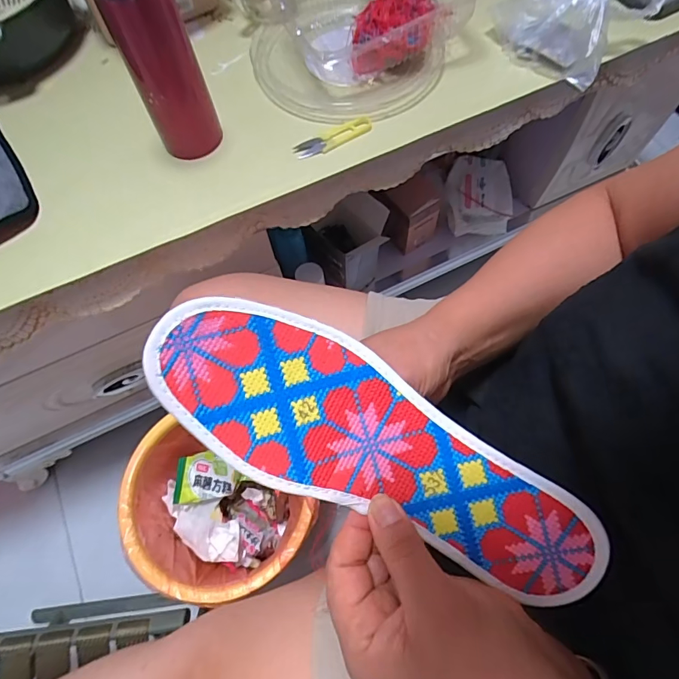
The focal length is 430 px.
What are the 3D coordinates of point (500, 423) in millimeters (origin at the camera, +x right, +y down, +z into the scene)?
(119, 62, 320)

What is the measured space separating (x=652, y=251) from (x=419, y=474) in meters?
0.195

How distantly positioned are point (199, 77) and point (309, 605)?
0.543 metres

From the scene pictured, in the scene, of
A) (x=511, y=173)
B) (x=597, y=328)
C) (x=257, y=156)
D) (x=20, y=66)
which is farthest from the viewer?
(x=511, y=173)

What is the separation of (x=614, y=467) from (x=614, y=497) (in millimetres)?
16

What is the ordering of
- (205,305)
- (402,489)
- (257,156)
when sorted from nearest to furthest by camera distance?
(205,305) < (402,489) < (257,156)

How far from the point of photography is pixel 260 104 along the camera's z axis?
52.0 cm

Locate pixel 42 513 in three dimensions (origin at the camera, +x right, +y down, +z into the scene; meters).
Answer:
(-0.572, 0.336, 0.838)

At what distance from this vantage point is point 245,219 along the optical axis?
48.4 cm

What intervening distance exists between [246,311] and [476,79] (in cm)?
49.0

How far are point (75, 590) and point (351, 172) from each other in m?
0.853

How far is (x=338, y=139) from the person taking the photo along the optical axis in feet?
1.642

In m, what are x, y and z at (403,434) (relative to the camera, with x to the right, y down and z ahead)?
(0.034, 0.051, 0.233)

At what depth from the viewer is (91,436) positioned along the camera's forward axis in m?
0.791

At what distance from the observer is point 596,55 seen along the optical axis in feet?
1.668

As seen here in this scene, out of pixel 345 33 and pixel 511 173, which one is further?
pixel 511 173

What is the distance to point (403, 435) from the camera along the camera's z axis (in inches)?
9.19

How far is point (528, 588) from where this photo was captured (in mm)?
231

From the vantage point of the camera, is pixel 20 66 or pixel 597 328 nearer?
pixel 597 328

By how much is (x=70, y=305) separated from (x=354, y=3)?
551 mm

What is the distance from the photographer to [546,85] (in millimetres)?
533

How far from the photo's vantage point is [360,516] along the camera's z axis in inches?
9.06

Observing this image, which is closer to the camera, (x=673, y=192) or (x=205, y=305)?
(x=205, y=305)
